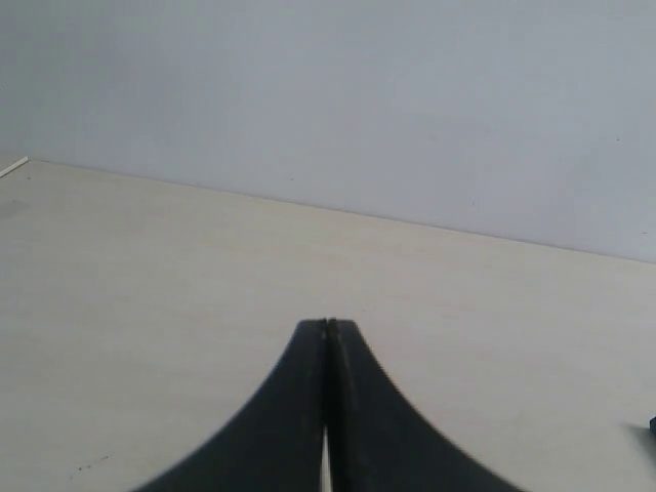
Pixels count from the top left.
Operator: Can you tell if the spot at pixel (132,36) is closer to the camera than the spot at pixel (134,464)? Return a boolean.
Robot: false
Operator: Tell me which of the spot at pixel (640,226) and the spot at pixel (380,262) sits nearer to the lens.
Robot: spot at pixel (380,262)
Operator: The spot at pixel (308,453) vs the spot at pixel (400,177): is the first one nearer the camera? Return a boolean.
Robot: true
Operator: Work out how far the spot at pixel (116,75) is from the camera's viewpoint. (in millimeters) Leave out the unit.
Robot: 620
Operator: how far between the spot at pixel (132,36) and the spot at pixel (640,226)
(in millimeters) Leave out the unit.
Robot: 702
